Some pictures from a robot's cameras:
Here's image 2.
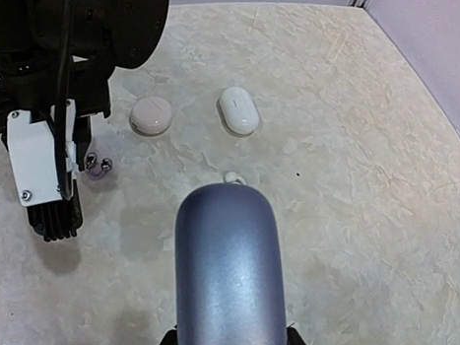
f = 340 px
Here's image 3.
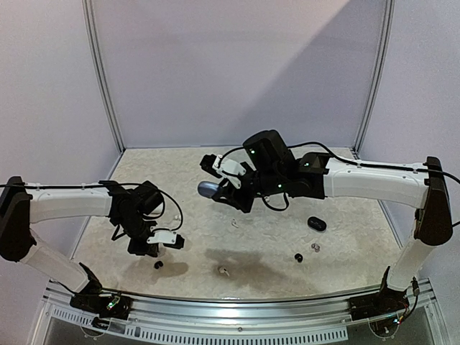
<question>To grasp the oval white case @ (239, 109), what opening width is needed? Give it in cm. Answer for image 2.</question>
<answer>Best guess: 4.2 cm.</answer>
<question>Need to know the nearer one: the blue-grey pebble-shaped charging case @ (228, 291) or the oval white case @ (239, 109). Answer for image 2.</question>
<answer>The blue-grey pebble-shaped charging case is nearer.</answer>
